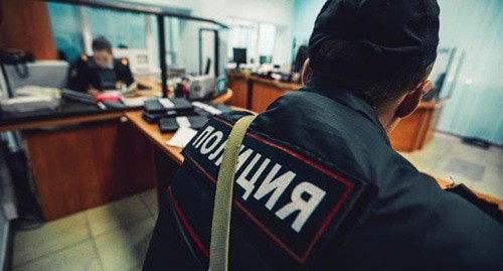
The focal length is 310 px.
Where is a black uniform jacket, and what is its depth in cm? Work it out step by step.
Position in the image: (98, 75)
Endpoints: (68, 76), (131, 74)
Span in pixels = sqrt((131 - 68)**2 + (76 - 74)**2) = 63 px
Actual span ~ 52.1 cm
Depth = focal length * actual span / span in pixels = 310 * 52.1 / 63 = 256.4 cm
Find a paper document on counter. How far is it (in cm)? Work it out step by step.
Position in the image: (181, 137)
Endpoints: (168, 145), (195, 130)
Span in pixels = sqrt((195 - 168)**2 + (145 - 130)**2) = 31 px
Actual span ~ 13.8 cm
Depth = focal length * actual span / span in pixels = 310 * 13.8 / 31 = 138.0 cm
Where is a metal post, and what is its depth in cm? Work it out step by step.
Position in the image: (163, 55)
Endpoints: (160, 14), (165, 97)
Span in pixels = sqrt((165 - 160)**2 + (97 - 14)**2) = 83 px
Actual span ~ 49.0 cm
Depth = focal length * actual span / span in pixels = 310 * 49.0 / 83 = 183.0 cm
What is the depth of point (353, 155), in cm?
57.4
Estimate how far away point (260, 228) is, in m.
0.596
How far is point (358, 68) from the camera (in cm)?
67.4
